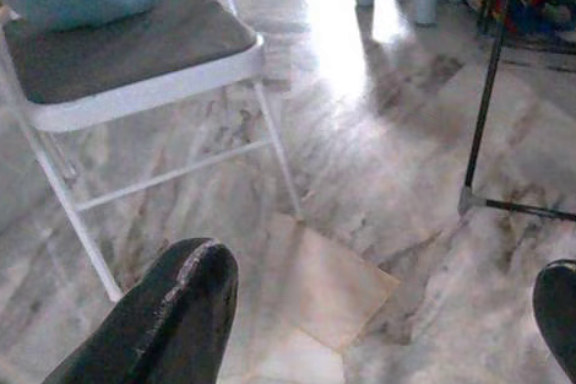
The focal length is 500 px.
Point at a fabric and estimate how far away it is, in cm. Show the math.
Position in the image: (189, 32)
Opposite edges: (14, 66), (238, 19)
Size in the image = sqrt((238 - 14)^2 + (66 - 19)^2) = 229 px
True size: about 34.9 cm
Depth = focal length * true size / size in the image = 500 * 34.9 / 229 = 76.2 cm
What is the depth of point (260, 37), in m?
0.82
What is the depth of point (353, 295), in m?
0.94
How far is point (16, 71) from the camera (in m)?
0.74
